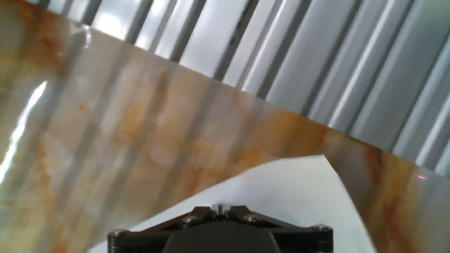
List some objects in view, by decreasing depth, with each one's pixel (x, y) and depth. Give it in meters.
white paper sheet: [301, 191], 0.267 m
corrugated metal panel: [376, 72], 0.266 m

